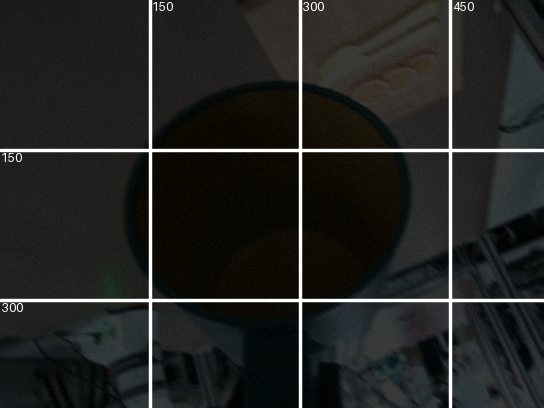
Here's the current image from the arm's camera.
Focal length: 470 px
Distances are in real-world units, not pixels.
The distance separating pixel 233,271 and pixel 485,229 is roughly 62 inches.
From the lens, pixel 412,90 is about 27 inches away.
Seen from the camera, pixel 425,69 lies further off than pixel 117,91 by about 4 inches.
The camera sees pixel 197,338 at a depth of 65 inches.
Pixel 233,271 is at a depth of 9 inches.
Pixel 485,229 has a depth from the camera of 63 inches.
